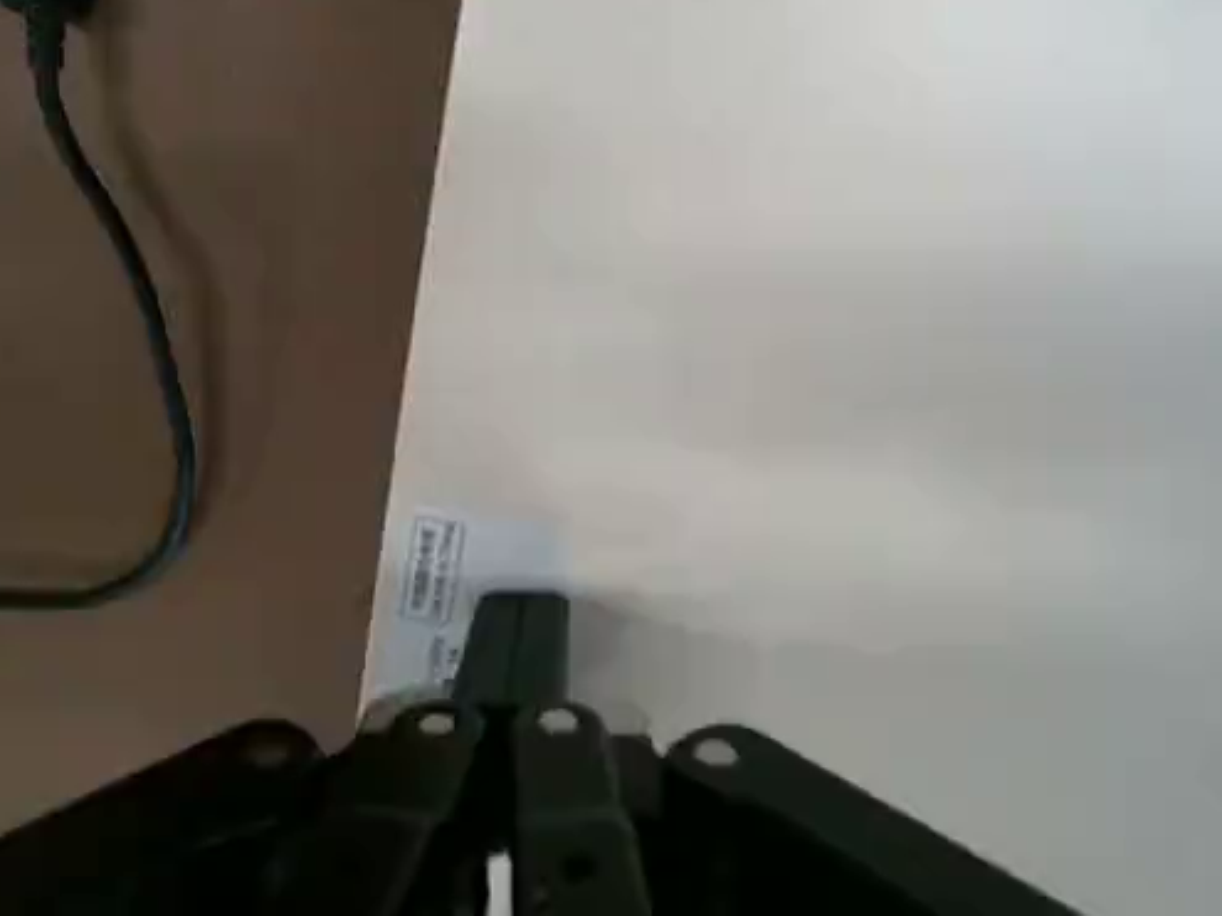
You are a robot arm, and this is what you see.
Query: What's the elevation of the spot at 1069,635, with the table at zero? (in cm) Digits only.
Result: 0.0
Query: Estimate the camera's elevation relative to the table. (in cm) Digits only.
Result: 14.4
